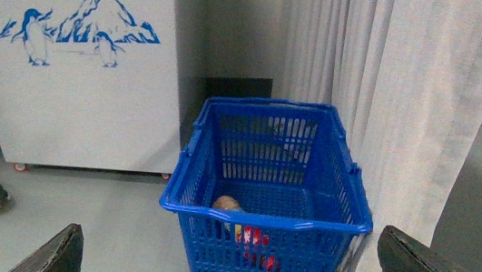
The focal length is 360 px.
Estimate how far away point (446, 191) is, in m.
0.492
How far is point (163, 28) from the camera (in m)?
0.791
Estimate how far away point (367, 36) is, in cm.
63.6
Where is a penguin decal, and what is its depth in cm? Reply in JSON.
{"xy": [33, 35], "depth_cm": 83.9}
